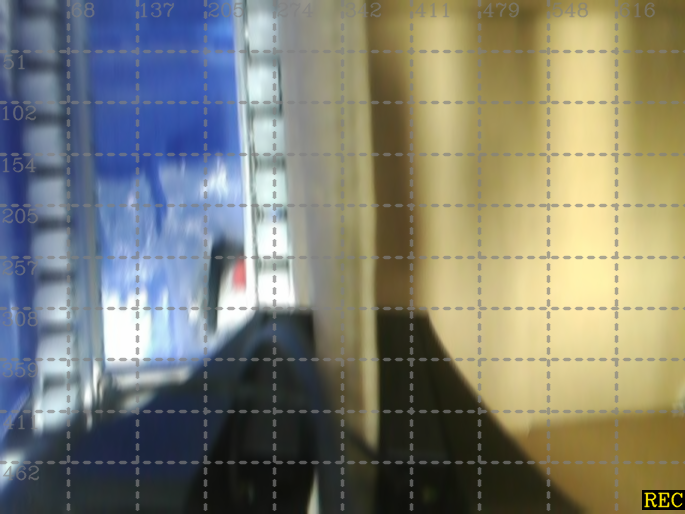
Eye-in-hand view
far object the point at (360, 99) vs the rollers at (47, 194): rollers at (47, 194)
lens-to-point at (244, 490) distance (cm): 8.2
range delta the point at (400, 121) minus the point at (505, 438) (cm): 23.6
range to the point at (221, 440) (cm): 7.1
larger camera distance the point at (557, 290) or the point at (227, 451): point at (557, 290)
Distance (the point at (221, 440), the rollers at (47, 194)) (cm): 36.7
